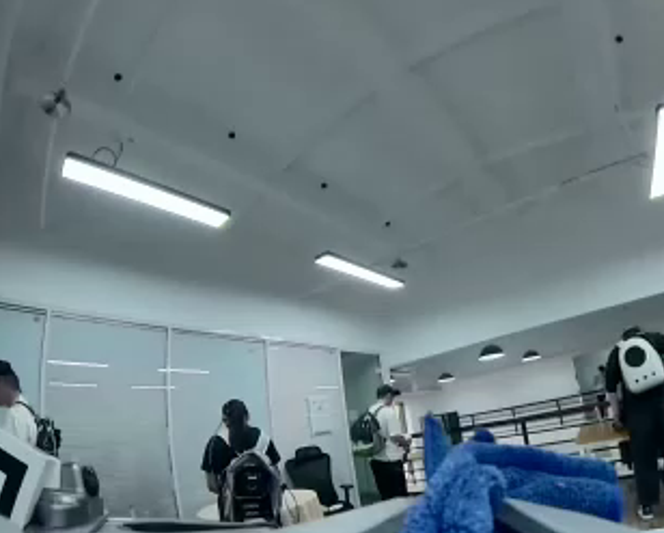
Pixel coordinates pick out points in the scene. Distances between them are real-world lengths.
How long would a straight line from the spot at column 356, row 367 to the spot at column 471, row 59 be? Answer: 13.7 feet
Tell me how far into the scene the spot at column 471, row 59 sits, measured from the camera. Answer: 7.4 feet
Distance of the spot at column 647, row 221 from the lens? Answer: 9.2 feet
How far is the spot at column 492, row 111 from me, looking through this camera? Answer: 8.6 feet
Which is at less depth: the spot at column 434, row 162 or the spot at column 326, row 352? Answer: The spot at column 434, row 162
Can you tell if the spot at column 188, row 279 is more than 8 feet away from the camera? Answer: Yes
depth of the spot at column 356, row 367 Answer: 16.0 feet
